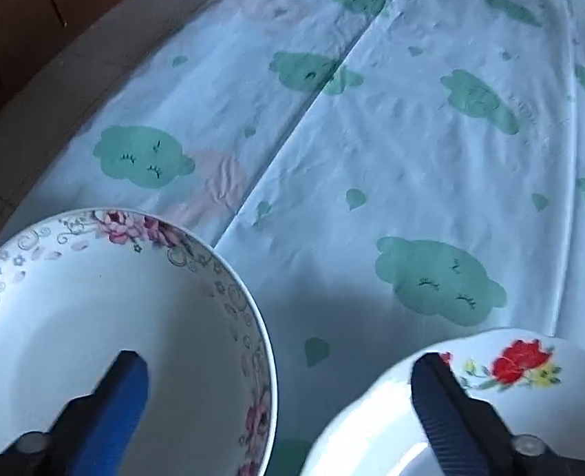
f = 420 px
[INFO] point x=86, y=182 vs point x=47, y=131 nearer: point x=86, y=182
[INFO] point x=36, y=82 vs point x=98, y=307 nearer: point x=98, y=307
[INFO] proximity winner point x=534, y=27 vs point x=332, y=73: point x=332, y=73
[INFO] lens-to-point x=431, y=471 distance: 159 mm
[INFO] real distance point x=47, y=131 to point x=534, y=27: 1581 mm
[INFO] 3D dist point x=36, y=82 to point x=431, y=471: 1976 mm
